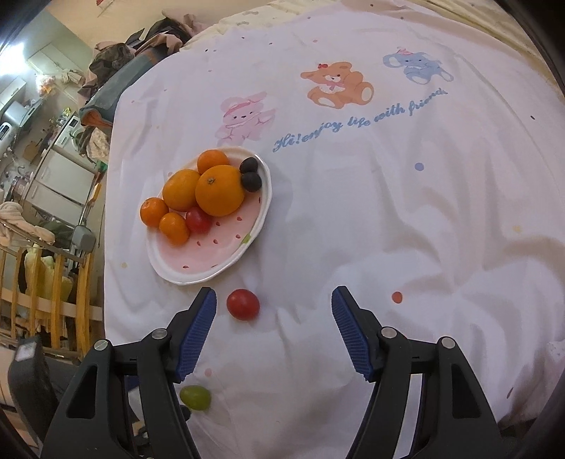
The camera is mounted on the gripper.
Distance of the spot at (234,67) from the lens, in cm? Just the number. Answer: 39.8
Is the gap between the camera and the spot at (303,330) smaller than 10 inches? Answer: Yes.
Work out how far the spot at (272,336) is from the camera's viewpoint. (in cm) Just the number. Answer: 18.7
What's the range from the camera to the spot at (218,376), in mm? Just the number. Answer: 183
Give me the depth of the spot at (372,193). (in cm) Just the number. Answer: 19.8
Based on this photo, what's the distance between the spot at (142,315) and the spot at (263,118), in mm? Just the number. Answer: 343
